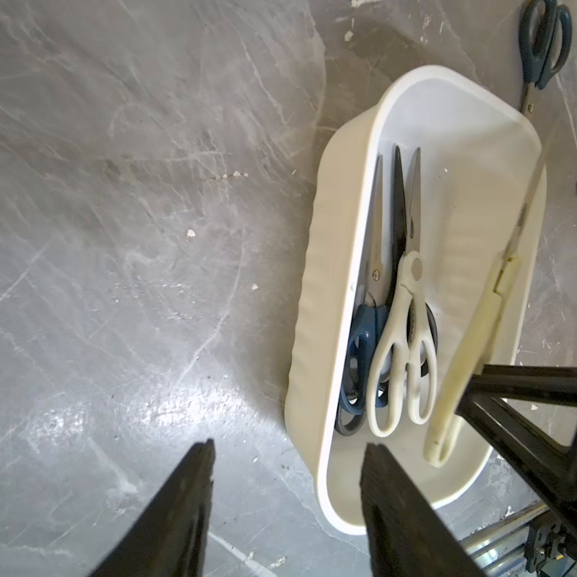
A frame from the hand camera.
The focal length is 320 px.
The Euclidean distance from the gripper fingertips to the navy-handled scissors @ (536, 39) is 401 mm.
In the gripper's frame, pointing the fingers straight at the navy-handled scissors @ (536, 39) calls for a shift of 233 mm right and 139 mm up.
